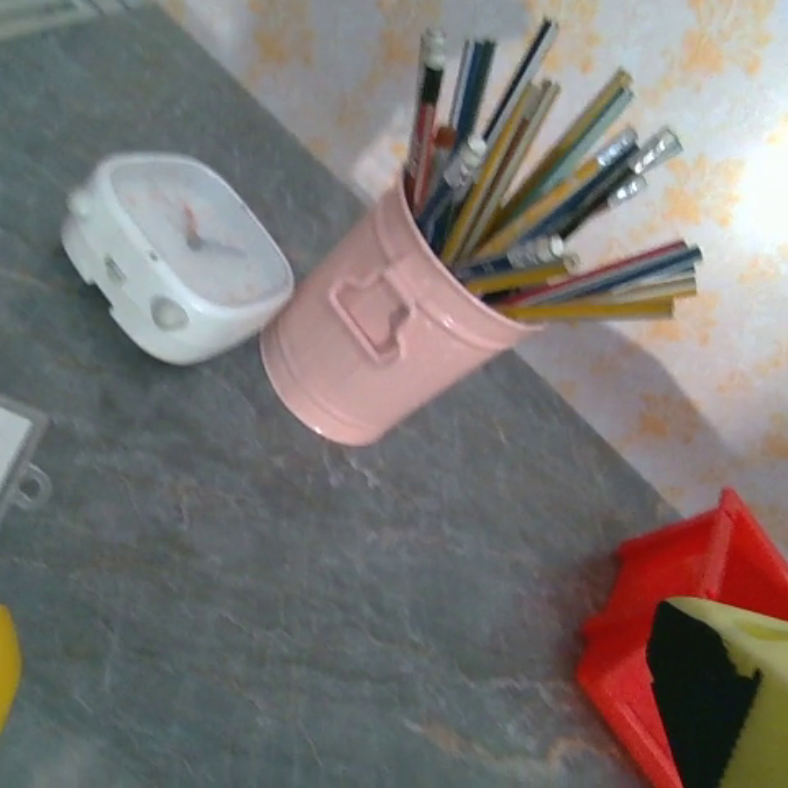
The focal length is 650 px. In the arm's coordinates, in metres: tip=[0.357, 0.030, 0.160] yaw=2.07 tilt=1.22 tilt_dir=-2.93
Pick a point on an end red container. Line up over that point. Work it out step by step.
End red container: at (716, 557)
Where the gripper would land: (17, 766)
Error right in the image: about 0.319 m
Error up in the image: about 0.121 m
Image right, in the arm's axes = (cos(yaw), sin(yaw)) = (cos(2.07), sin(2.07)) = (-0.479, 0.878)
Image up, in the arm's axes = (-sin(yaw), cos(yaw)) = (-0.878, -0.479)
Move = error right * image right + error up * image up = 0.319 * (-0.479, 0.878) + 0.121 * (-0.878, -0.479) = (-0.259, 0.222) m
Goal = tip + move = (0.357, 0.030) + (-0.259, 0.222) = (0.098, 0.252) m
Distance to move = sqrt((-0.259)^2 + 0.222^2) = 0.341 m
Lined up before the move (within 0.02 m)? 0.341 >= 0.02, so no
